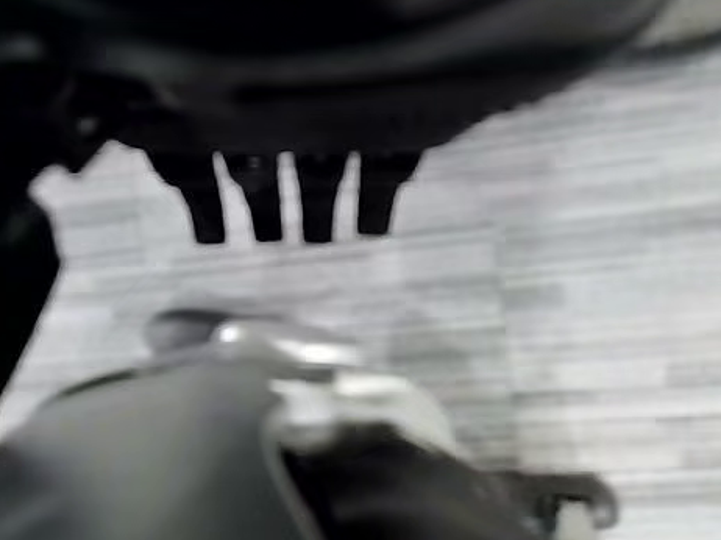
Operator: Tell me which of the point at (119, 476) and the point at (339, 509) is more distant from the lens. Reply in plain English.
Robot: The point at (339, 509) is the more distant one.
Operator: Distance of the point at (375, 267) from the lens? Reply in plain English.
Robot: Somewhere near 0.594 m.
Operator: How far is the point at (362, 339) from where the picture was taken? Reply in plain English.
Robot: 0.596 m.
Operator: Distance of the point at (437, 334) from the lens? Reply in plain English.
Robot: The camera is 0.587 m from the point at (437, 334).
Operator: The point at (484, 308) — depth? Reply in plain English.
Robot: Looks like 0.581 m.
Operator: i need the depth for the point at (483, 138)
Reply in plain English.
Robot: Roughly 0.579 m from the viewpoint.
